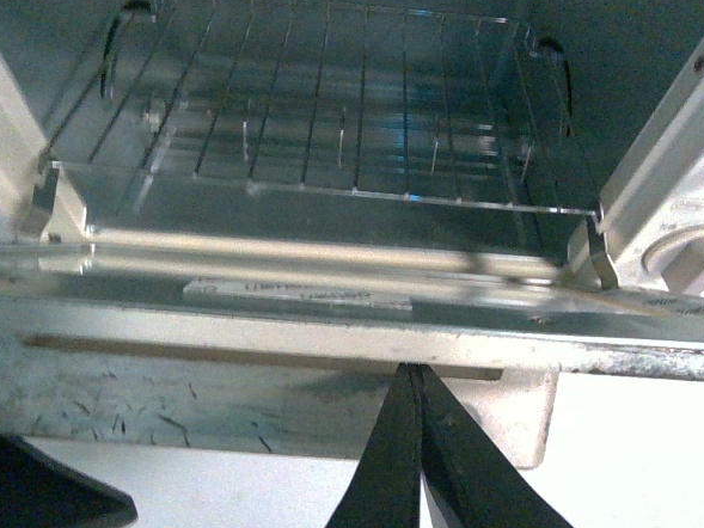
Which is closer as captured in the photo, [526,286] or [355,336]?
[355,336]

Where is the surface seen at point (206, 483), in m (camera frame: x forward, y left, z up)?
(0.225, 0.070, -0.105)

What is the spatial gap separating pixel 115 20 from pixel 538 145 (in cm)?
25.5

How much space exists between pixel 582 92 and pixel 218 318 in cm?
23.6

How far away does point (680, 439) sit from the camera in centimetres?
25.9

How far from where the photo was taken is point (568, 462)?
246 mm

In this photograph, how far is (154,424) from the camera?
0.336 feet

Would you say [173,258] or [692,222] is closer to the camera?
[692,222]

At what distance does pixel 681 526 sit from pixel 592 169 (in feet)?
0.60

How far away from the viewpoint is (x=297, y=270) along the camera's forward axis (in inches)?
10.00

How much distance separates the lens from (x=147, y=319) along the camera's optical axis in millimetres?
87

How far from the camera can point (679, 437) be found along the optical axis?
0.26 metres

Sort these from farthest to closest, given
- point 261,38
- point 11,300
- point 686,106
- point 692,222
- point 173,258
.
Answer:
point 261,38 > point 173,258 > point 692,222 > point 686,106 > point 11,300

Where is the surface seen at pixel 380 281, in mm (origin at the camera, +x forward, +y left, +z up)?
(255, -15, -9)

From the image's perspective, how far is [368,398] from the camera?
4.02 inches

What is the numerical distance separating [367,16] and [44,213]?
243 mm

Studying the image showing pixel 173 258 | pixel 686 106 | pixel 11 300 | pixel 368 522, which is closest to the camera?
pixel 368 522

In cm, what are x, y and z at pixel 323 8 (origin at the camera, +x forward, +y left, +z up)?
(33.6, 2.0, 18.0)

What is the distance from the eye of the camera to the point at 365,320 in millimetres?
91

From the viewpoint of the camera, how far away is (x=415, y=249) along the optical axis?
25.0 centimetres

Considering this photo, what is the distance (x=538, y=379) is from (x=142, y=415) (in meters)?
0.08

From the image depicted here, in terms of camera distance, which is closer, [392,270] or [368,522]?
[368,522]

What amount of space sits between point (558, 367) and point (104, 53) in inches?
10.65
